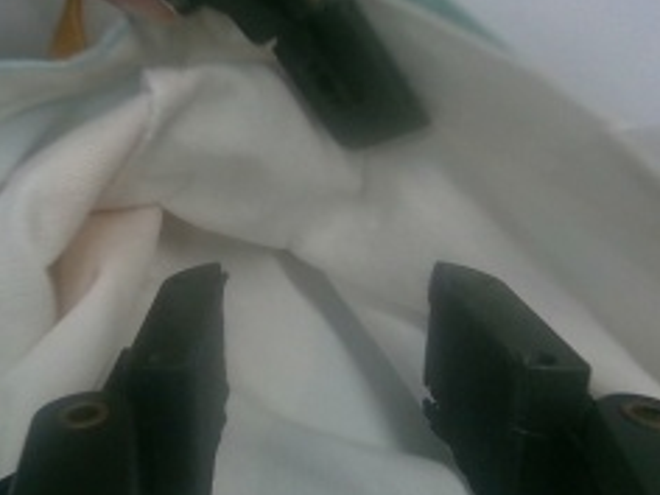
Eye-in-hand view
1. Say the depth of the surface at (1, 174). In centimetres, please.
16.3 cm
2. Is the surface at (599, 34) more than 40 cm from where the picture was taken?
no
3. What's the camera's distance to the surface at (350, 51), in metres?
0.153 m
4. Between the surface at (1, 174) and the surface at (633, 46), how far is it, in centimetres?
25.5 cm
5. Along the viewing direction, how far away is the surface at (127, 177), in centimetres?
16.4 cm
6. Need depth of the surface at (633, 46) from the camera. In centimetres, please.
27.4 cm
